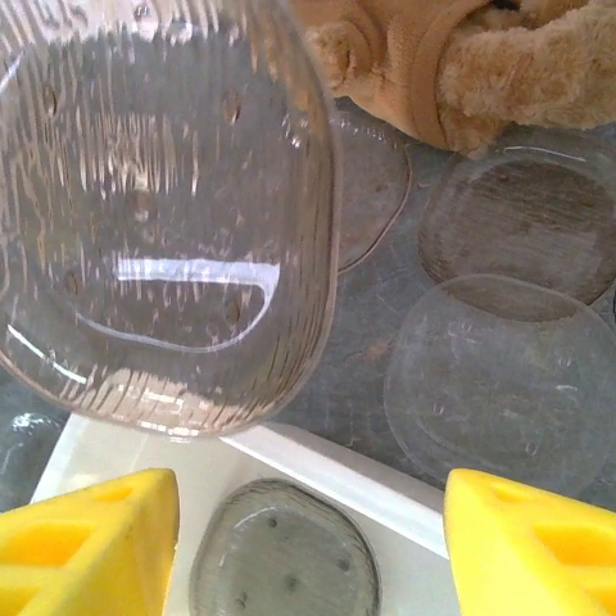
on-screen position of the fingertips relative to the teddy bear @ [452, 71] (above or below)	Below
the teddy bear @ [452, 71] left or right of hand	Right
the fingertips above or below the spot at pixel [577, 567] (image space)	Above
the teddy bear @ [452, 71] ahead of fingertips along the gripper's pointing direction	287 mm
